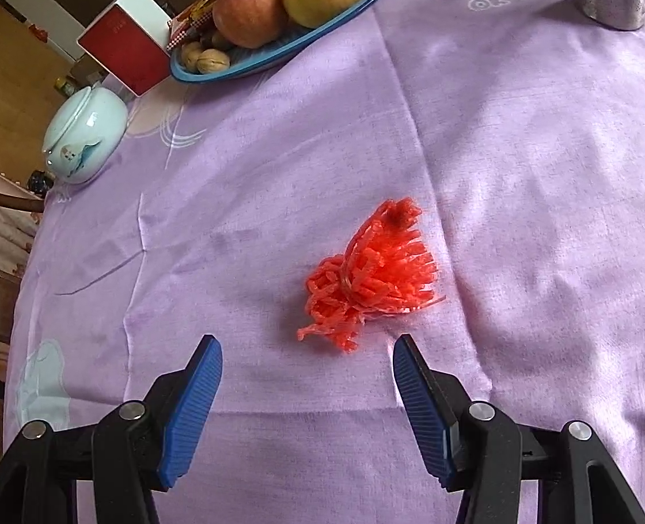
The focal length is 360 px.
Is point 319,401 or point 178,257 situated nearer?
point 319,401

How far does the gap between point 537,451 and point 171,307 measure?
234 millimetres

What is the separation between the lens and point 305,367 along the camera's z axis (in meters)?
0.180

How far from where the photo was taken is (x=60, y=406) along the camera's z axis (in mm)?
260

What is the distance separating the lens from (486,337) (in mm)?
147

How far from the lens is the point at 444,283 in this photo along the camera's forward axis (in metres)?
0.165

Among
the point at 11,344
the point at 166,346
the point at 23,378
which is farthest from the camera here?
the point at 11,344

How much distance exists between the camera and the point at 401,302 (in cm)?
14.8

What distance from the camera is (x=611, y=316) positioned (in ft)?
0.399

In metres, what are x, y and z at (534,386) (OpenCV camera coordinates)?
(0.093, 0.055, 0.129)

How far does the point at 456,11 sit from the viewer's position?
23.2cm

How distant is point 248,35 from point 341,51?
110 mm

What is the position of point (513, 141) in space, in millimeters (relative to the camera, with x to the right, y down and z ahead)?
(110, -68, 174)

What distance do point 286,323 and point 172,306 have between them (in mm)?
97

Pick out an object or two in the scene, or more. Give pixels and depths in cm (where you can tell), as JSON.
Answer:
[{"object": "white lidded jar", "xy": [83, 137], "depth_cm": 34.1}, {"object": "red box", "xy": [129, 45], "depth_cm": 35.4}, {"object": "red plastic mesh net", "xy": [368, 278]}, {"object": "cloth", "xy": [509, 183], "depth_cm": 16.7}]

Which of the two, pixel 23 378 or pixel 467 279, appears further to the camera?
pixel 23 378

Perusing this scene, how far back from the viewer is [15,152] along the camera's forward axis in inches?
51.90

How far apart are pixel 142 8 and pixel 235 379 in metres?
0.464
